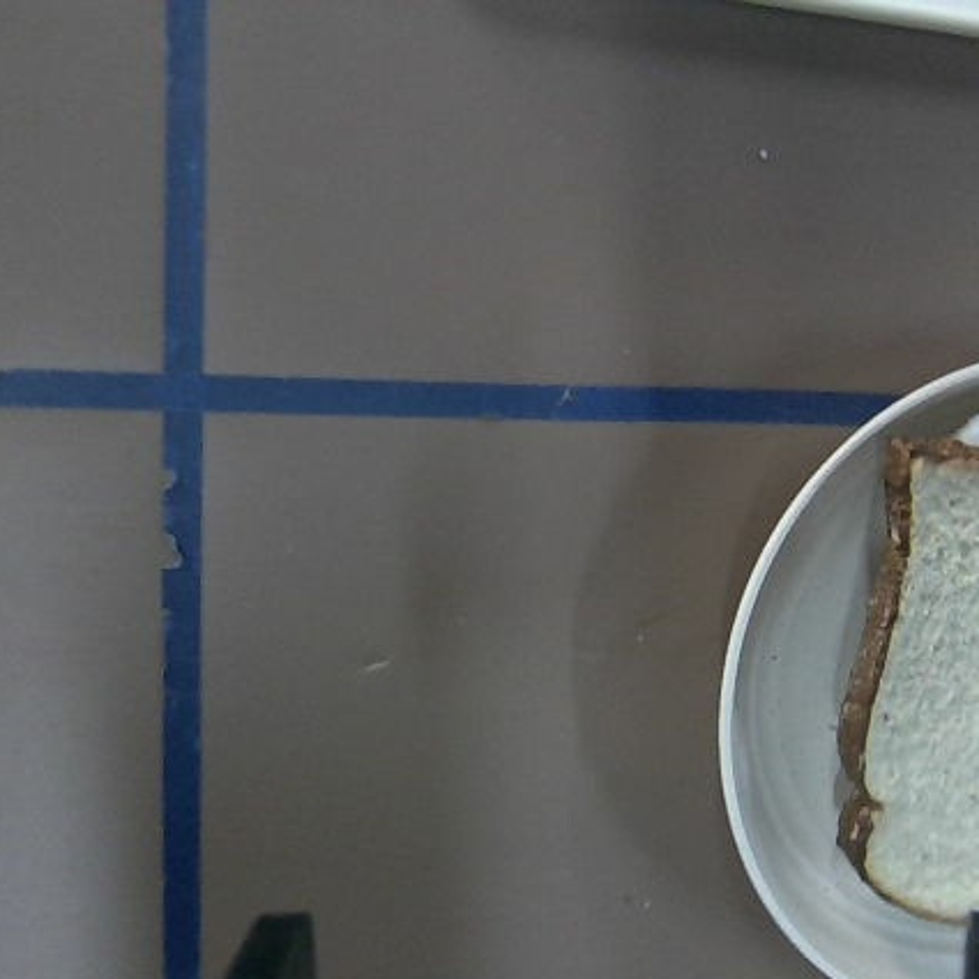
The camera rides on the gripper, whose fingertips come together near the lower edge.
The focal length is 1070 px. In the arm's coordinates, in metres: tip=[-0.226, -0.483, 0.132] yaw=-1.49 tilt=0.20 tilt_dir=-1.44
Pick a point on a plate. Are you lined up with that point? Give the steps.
Plate: pixel (800, 620)
Where the gripper would land: (491, 709)
Gap right in the image: about 0.091 m
Gap up in the image: about 0.022 m
Image right, in the arm's axes = (cos(yaw), sin(yaw)) = (cos(-1.49), sin(-1.49)) = (0.081, -0.997)
Image up, in the arm's axes = (-sin(yaw), cos(yaw)) = (0.997, 0.081)
Move = gap right * image right + gap up * image up = 0.091 * (0.081, -0.997) + 0.022 * (0.997, 0.081) = (0.029, -0.089) m
New position = tip + move = (-0.226, -0.483) + (0.029, -0.089) = (-0.197, -0.572) m
Distance to move = sqrt(0.029^2 + (-0.089)^2) = 0.094 m
Lined up (within 0.02 m)? 0.094 >= 0.02, so no
